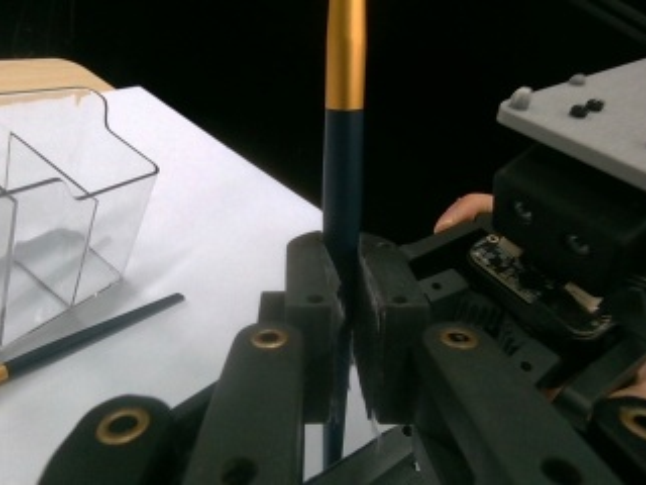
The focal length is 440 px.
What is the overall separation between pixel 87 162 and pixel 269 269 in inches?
6.10

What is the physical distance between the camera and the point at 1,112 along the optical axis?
0.189 metres

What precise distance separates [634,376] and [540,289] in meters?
0.035

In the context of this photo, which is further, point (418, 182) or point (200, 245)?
point (418, 182)

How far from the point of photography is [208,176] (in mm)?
406

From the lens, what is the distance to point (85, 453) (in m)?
0.048

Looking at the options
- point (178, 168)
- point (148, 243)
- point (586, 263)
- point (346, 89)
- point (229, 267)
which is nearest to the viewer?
point (346, 89)

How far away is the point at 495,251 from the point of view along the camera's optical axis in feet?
0.540

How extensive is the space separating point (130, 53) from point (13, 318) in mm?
1054

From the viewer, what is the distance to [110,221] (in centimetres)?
21.2

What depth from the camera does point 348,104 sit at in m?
0.073

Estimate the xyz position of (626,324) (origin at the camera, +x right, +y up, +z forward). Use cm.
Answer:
(9.4, -2.6, 14.2)

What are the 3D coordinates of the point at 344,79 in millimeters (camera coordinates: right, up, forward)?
(3, 27, 72)

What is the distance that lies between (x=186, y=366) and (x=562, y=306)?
0.191 m

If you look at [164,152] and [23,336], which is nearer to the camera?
[23,336]

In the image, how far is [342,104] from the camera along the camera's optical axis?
0.239 feet

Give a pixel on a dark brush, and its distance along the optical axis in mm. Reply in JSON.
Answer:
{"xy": [340, 172], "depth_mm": 76}

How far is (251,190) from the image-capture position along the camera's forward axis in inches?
16.57
